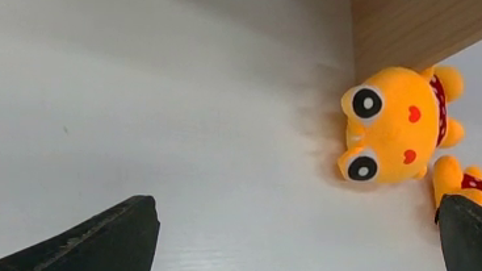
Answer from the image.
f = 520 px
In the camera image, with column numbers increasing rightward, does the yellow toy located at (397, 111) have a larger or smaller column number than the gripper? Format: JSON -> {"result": "larger"}
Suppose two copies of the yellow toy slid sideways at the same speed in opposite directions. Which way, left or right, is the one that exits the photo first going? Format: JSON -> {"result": "right"}
